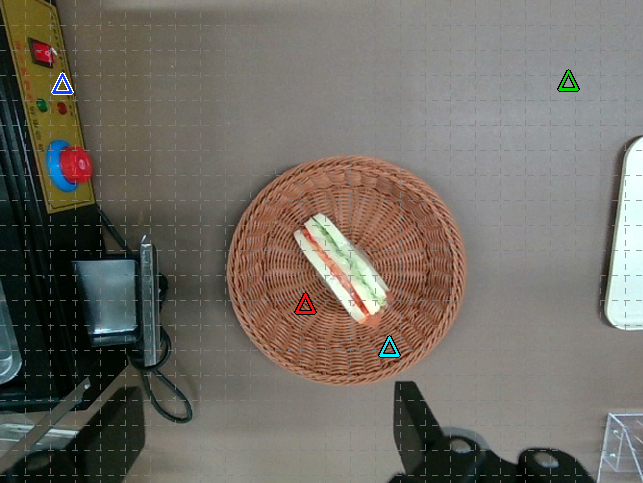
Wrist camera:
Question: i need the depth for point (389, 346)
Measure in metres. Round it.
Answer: About 0.57 m

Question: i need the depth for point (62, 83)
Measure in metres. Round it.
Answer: About 0.51 m

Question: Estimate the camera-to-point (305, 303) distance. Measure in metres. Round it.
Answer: About 0.58 m

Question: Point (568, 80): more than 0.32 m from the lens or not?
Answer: Yep

